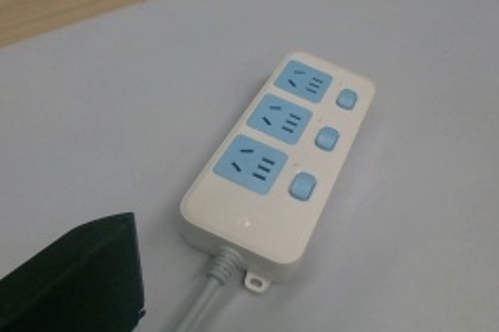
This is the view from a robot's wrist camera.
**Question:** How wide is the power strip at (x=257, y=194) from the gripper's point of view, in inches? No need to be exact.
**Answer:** About 3 inches across.

